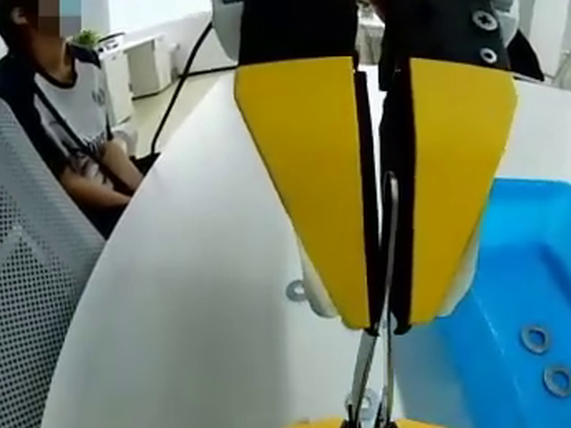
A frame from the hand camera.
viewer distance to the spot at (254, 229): 248 millimetres
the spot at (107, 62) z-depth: 2744 millimetres
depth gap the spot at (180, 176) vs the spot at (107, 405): 188 millimetres
